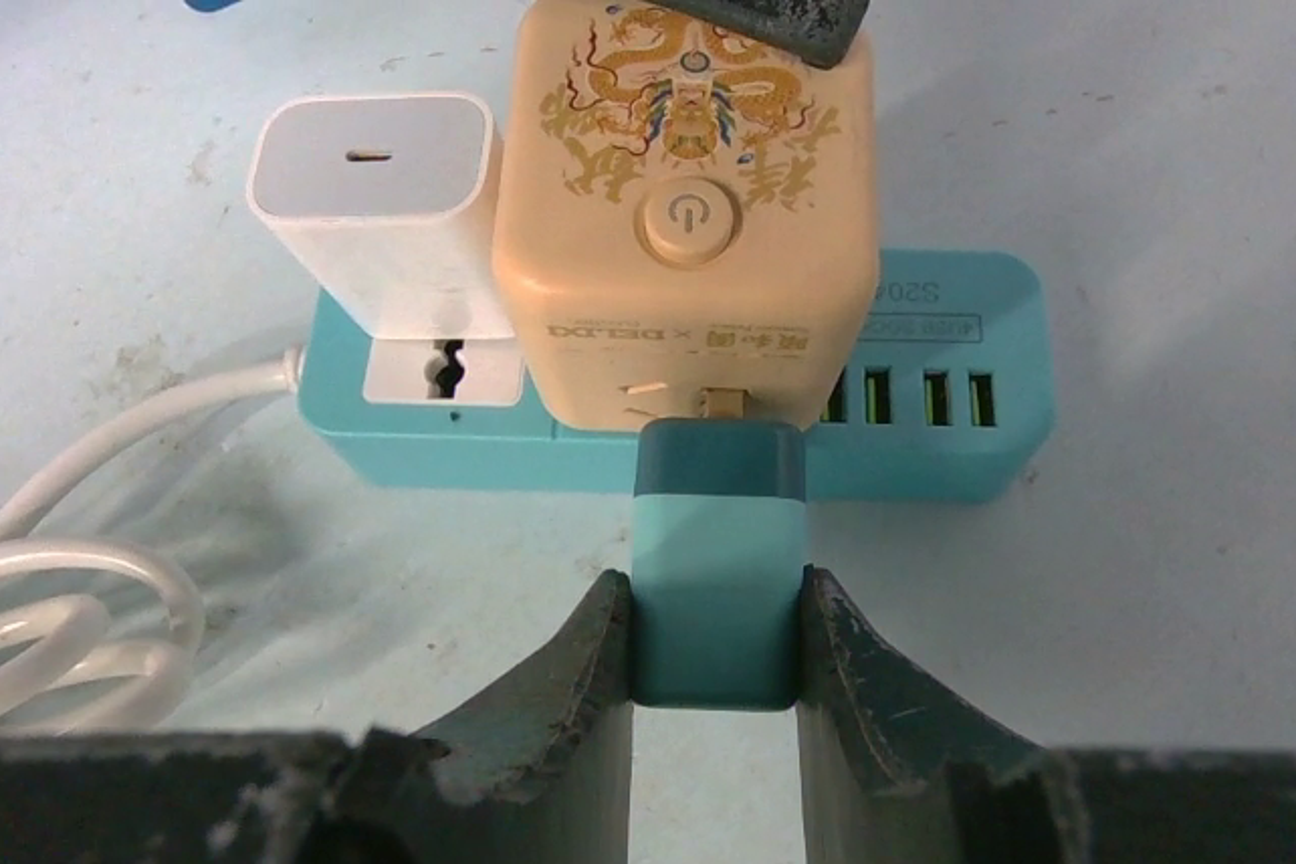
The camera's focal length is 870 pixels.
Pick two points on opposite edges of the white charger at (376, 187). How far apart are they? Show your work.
Real size ≈ 4.7 cm
Opposite edges: (373, 95), (382, 337)
Size in the image = √((382 - 373)² + (337 - 95)²) = 242 px
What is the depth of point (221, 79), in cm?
24.8
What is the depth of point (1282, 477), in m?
0.205
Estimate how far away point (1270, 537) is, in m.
0.200
